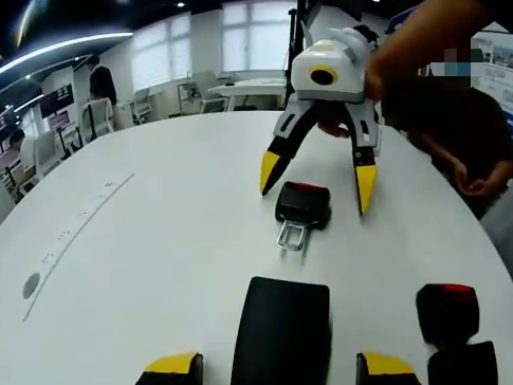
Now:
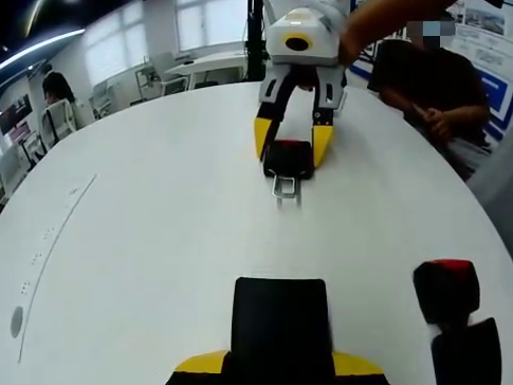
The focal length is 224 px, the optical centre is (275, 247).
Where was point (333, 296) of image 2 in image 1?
[334, 307]
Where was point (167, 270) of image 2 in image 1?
[190, 264]
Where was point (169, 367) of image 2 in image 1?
[175, 348]
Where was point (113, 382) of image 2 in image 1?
[116, 354]
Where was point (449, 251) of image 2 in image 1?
[454, 280]
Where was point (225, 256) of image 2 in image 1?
[245, 260]
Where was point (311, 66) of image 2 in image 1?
[338, 101]
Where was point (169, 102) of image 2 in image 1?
[206, 120]
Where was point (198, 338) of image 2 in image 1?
[207, 326]
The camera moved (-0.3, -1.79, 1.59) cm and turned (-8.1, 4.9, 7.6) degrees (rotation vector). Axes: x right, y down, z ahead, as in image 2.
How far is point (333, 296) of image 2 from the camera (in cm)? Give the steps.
In image 1: (334, 307)
Lens distortion: small
Without the rotation = (334, 307) rotated by (8.1, -4.9, -7.6) degrees = (318, 267)
Parallax in y = 267 - 296 = -29 px
Pixels from centre = 267 - 247 = 20 px
Depth = (focal length × move down - pixels from centre × move ahead) / parallax = (224 × (-1.79) - 20 × 1.59) / (-29) = (-400.96 - 31.8) / (-29) = -432.76 / (-29) = 14.9 cm
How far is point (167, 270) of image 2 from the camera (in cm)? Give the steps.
In image 1: (190, 264)
Lens distortion: too large to triangulate
Estimated depth ≈ 15.9 cm
